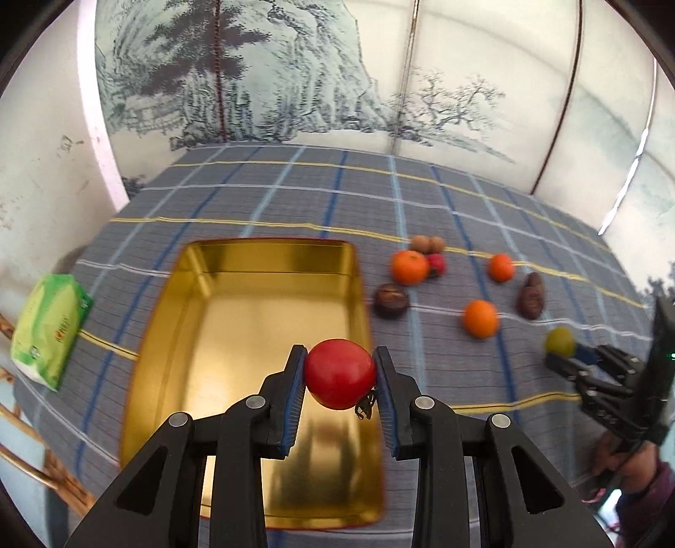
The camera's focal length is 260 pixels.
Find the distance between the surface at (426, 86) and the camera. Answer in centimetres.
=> ~50.3 centimetres
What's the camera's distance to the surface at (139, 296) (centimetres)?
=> ~24.2 centimetres
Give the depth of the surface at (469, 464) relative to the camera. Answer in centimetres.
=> ~16.1 centimetres
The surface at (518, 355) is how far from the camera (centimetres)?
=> ~22.9 centimetres
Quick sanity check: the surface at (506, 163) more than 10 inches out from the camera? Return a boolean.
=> true
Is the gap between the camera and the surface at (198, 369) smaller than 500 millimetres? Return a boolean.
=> true
